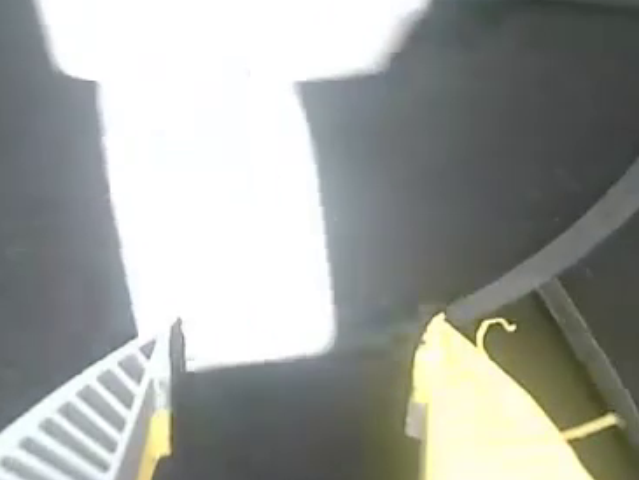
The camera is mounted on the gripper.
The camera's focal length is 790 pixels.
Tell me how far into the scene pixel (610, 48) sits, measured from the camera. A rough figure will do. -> 16 cm
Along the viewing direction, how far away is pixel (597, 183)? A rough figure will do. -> 16 cm
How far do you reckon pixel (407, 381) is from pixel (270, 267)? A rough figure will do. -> 4 cm
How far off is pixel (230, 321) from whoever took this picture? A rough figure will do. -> 15 cm
